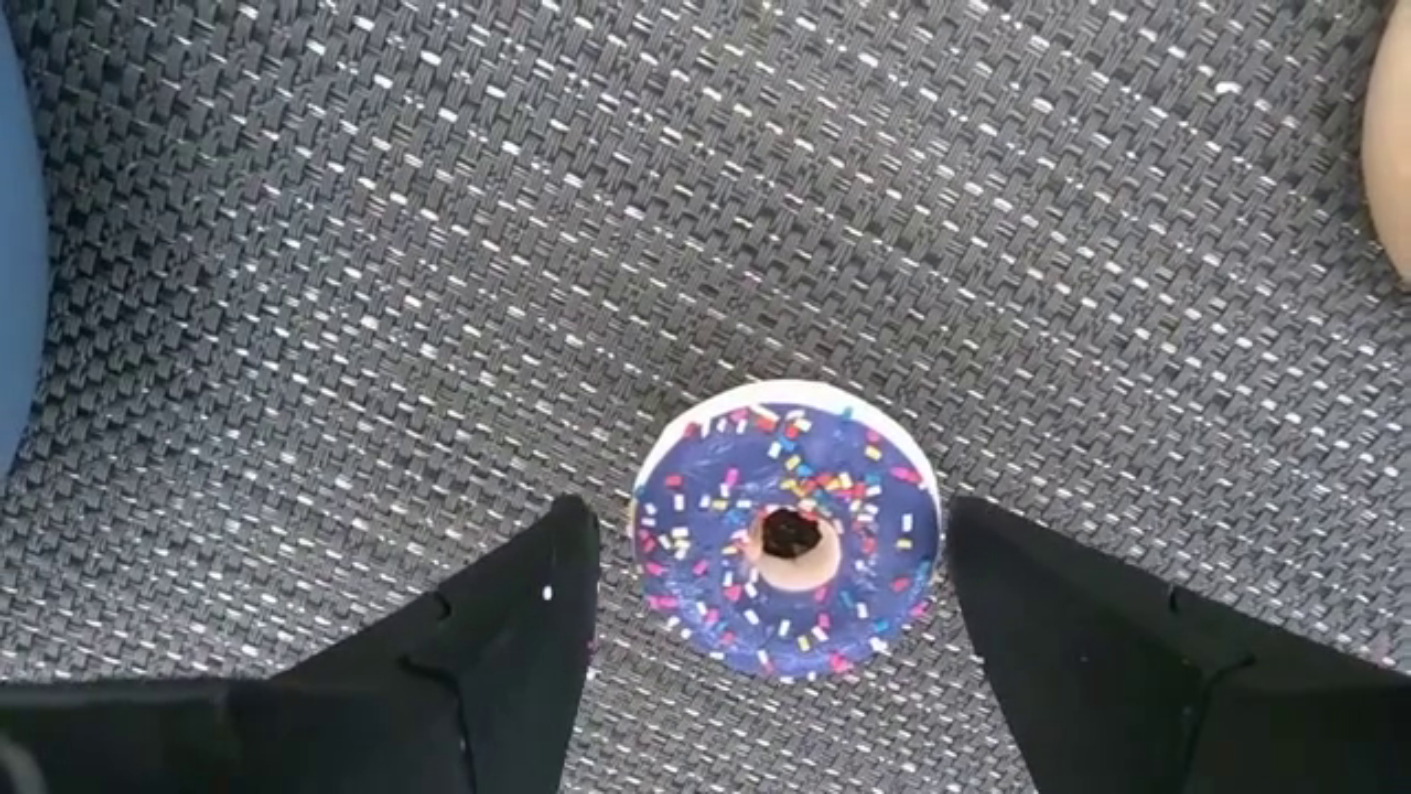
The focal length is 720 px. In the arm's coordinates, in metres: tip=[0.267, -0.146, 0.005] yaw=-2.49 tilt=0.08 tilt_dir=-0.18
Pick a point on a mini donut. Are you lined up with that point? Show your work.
Mini donut: pixel (788, 532)
Where the gripper would land: (780, 526)
Error right in the image ≈ 0.001 m
Error up in the image ≈ -0.003 m
Image right, in the arm's axes = (cos(yaw), sin(yaw)) = (cos(-2.49), sin(-2.49)) = (-0.795, -0.606)
Image up, in the arm's axes = (-sin(yaw), cos(yaw)) = (0.606, -0.795)
Move = error right × image right + error up × image up = 0.001 × (-0.795, -0.606) + (-0.003) × (0.606, -0.795) = (-0.003, 0.002) m
Goal = tip + move = (0.267, -0.146) + (-0.003, 0.002) = (0.264, -0.144) m
Distance to move = √((-0.003)² + 0.002²) = 0.004 m
Lined up (within 0.02 m)? 0.004 < 0.02, so yes
